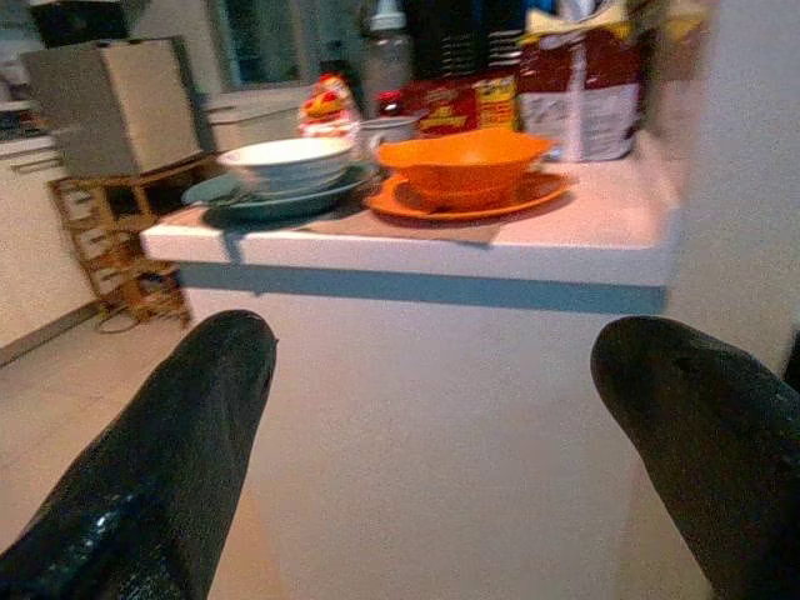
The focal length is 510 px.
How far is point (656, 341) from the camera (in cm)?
8.5
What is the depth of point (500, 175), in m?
0.491
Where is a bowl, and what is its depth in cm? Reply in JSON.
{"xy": [284, 168], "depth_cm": 52.7}
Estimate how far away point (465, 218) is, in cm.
49.5
